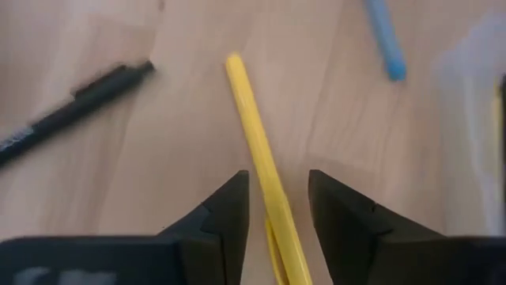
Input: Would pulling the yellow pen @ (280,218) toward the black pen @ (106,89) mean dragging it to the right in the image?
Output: no
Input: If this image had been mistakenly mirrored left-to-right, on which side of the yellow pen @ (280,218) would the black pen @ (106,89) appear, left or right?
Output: right
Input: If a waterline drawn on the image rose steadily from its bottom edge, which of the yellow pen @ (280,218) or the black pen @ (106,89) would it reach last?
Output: the black pen
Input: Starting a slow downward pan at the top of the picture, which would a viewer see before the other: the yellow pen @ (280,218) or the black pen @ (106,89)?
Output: the black pen
